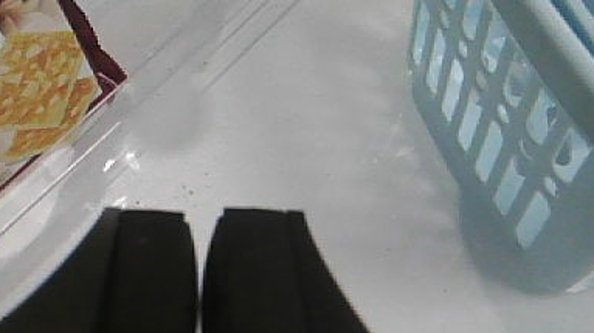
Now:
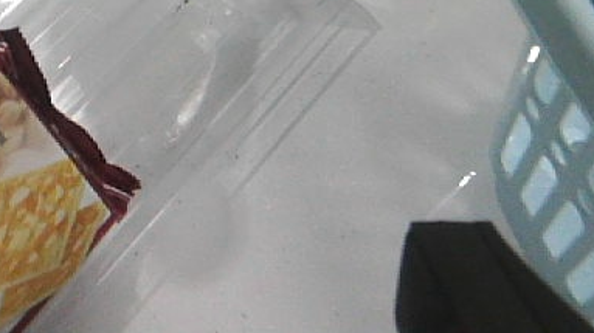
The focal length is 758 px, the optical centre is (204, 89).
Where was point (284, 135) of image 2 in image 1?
[245, 50]
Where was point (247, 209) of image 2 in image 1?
[212, 103]
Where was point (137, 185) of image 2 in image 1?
[123, 76]
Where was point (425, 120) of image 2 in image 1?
[359, 41]
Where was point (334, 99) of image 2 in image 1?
[286, 25]
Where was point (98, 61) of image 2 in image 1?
out of view
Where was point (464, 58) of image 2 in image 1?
out of view
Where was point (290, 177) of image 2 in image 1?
[248, 80]
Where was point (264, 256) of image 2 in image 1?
[225, 136]
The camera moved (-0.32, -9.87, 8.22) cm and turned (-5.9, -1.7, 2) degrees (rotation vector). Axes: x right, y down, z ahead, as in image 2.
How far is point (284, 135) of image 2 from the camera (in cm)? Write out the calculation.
In image 1: (245, 50)
Lens distortion: small
Corrected for the turn = (245, 50) rotated by (5.9, 1.7, -2) degrees = (265, -31)
Disparity in y = -31 - 135 = -166 px
Pixels from centre = -31 - 89 = -120 px
Depth = (focal length × move down - pixels from centre × move ahead) / disparity = (758 × (-9.87) - (-120) × 8.22) / (-166) = (-7481.46 - (-986.4)) / (-166) = -6495.06 / (-166) = 39.1 cm
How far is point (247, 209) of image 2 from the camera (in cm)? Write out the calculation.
In image 1: (212, 103)
Lens distortion: small
Corrected for the turn = (212, 103) rotated by (5.9, 1.7, -2) degrees = (234, 24)
Disparity in y = 24 - 209 = -185 px
Pixels from centre = 24 - 89 = -65 px
Depth = (focal length × move down - pixels from centre × move ahead) / disparity = (758 × (-9.87) - (-65) × 8.22) / (-185) = (-7481.46 - (-534.3)) / (-185) = -6947.16 / (-185) = 37.6 cm
